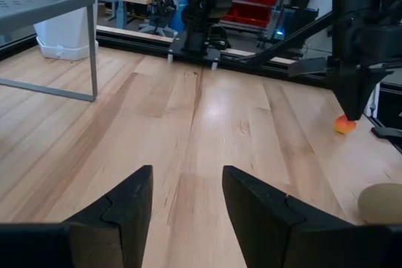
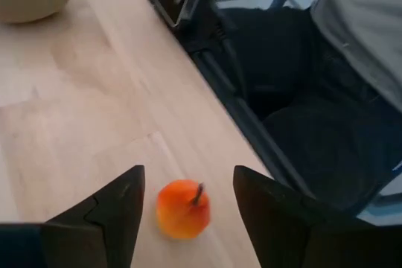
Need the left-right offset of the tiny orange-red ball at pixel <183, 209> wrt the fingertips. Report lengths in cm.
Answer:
0.3 centimetres left.
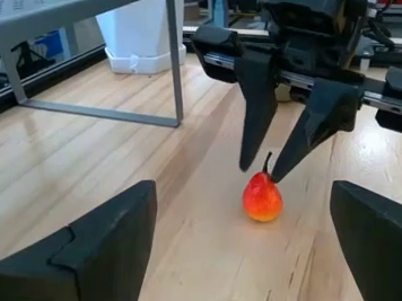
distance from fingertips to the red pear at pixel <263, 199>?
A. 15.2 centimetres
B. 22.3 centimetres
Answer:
A.
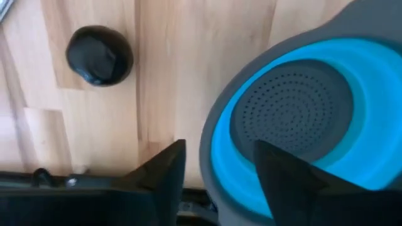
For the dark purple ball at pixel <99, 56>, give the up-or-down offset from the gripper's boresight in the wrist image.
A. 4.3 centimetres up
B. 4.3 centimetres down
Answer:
A.
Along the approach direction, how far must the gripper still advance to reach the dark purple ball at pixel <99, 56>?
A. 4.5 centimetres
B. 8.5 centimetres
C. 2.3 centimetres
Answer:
B.
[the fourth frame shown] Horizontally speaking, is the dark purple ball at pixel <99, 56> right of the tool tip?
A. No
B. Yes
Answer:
A.
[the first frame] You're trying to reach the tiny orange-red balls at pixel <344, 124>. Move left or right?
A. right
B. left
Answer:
A.
